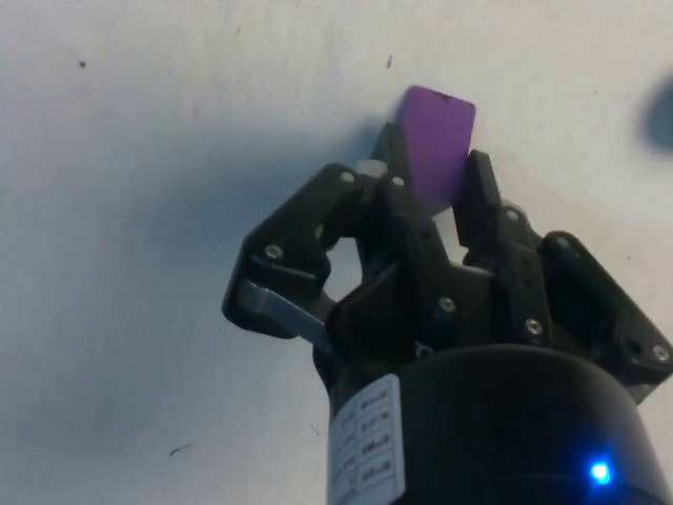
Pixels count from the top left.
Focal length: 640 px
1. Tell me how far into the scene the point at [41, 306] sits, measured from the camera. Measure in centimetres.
30.2 cm
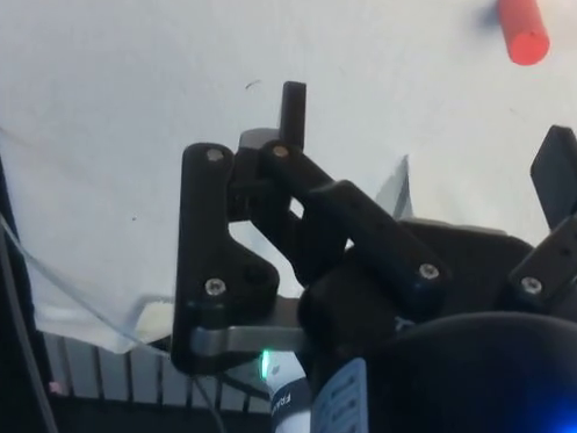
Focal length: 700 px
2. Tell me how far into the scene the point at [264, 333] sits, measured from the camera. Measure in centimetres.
14.9 cm
